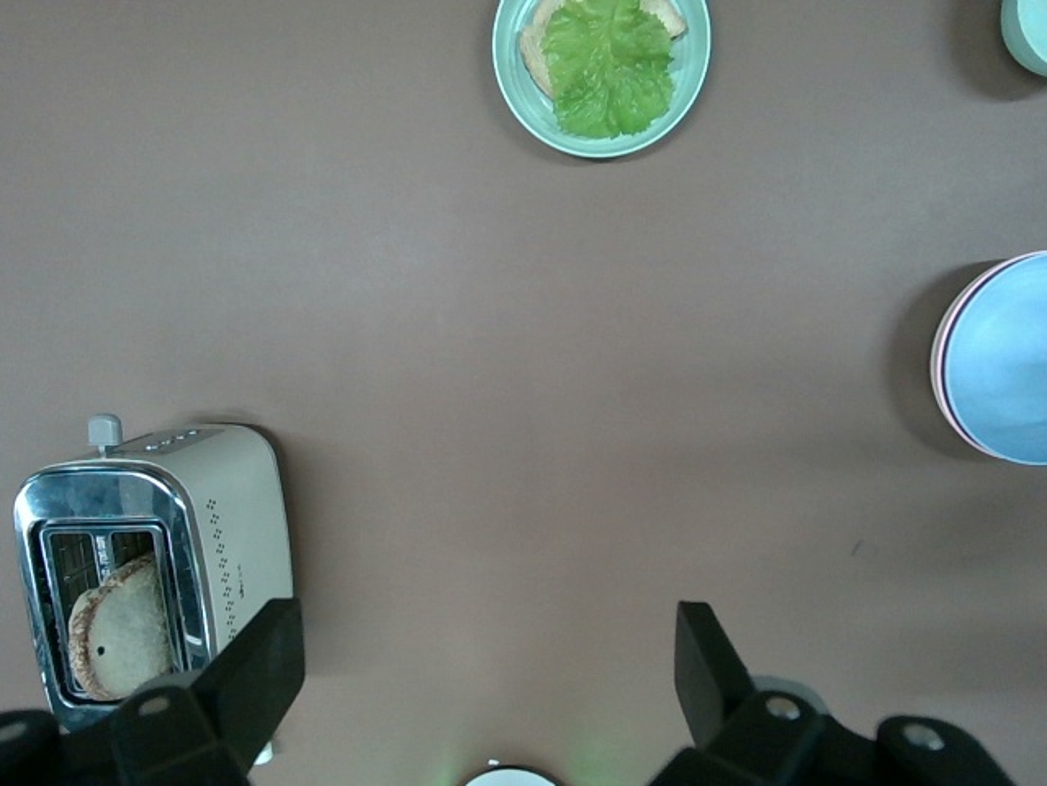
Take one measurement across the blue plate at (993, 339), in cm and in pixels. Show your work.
True span ≈ 17.1 cm
Edge pixels: (991, 269), (991, 454)
Span in pixels = 454 − 269 = 185 px
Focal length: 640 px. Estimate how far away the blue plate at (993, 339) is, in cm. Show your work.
Distance from the camera = focal length × true span / span in pixels = 640 × 17.1 / 185 = 59.2 cm
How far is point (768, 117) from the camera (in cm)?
59.7
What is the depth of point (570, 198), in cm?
61.8
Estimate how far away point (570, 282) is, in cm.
63.0
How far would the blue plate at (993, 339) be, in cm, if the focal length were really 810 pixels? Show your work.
Distance from the camera = focal length × true span / span in pixels = 810 × 17.1 / 185 = 74.9 cm
